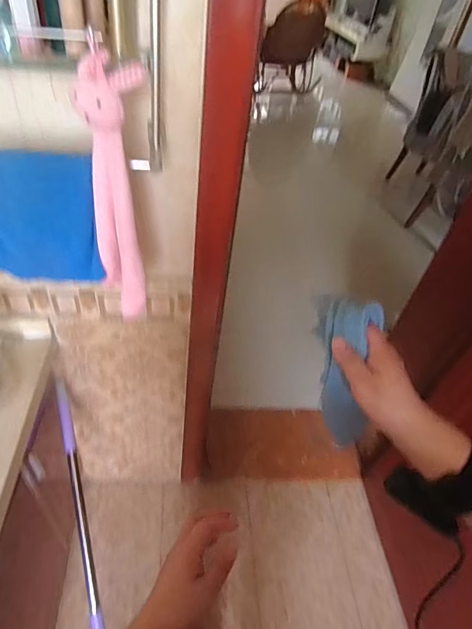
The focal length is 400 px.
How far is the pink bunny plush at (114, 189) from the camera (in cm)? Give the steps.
Edges: (129, 62), (127, 317)
Real span: about 34.0 cm
Span in pixels = sqrt((129 - 127)^2 + (317 - 62)^2) = 255 px
Depth = focal length * real span / span in pixels = 400 * 34.0 / 255 = 53.3 cm
